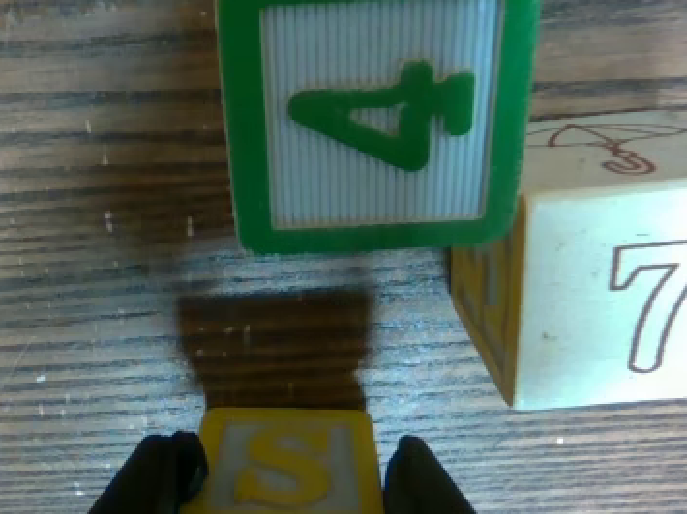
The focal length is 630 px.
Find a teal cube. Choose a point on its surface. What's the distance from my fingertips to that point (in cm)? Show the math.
Where the fingertips would meet: at (261, 474), depth ≈ 9.5 cm
Teal cube: at (378, 39), depth ≈ 5.9 cm
Forward = object depth - fingertip depth = 5.9 - 9.5 = -3.6 cm
Right of the fingertips ≈ 1.1 cm
Down from the fingertips ≈ -5.4 cm
Total distance = √(forward² + right² + down²) = √((-3.6)² + 1.1² + (-5.4)²) = 6.6 cm
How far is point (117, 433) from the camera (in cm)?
11.7
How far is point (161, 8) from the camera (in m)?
0.087
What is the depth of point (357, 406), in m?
0.114
